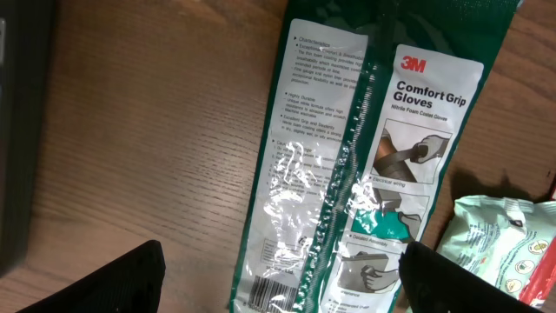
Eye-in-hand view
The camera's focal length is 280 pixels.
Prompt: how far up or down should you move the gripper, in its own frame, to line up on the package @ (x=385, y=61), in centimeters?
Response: up: 4.8

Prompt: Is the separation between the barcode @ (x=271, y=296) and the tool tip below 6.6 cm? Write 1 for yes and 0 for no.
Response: 0

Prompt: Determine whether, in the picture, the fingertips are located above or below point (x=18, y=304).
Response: above

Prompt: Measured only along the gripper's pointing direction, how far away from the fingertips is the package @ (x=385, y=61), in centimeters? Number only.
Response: 11.5

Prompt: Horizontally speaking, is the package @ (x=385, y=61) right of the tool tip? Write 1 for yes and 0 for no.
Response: 1

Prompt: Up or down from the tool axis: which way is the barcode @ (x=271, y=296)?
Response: down

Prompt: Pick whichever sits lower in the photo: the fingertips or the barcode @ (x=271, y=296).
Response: the barcode @ (x=271, y=296)

